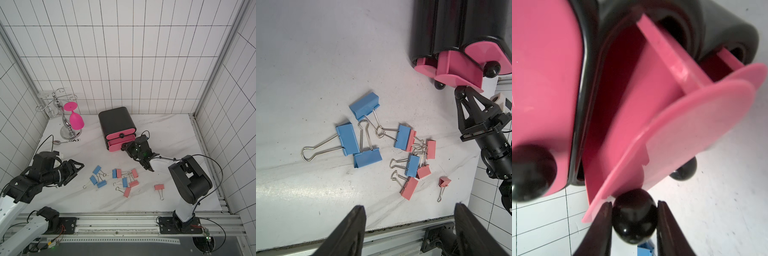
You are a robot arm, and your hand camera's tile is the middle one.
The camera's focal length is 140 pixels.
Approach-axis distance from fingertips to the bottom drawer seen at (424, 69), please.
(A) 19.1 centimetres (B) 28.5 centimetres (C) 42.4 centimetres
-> B
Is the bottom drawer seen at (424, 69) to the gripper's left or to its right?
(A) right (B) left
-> A
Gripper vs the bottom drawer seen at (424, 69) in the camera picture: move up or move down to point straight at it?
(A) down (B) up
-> B
